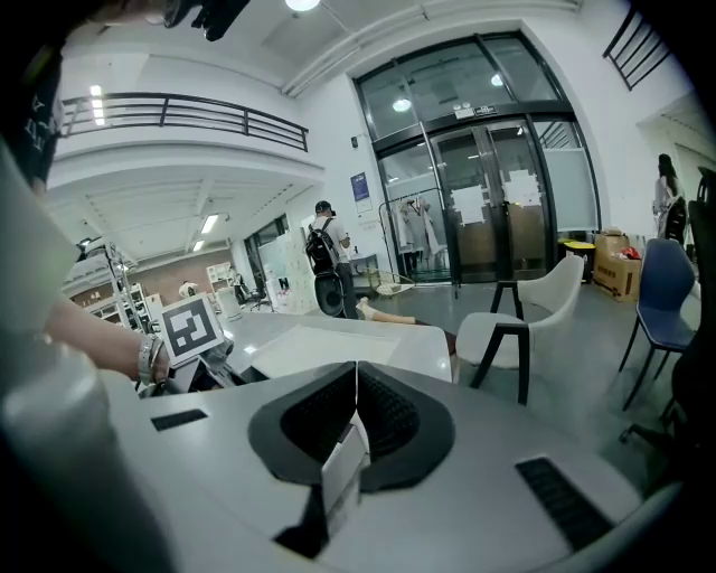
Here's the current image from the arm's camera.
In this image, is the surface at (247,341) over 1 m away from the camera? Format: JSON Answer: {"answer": false}
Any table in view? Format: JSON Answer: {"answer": true}
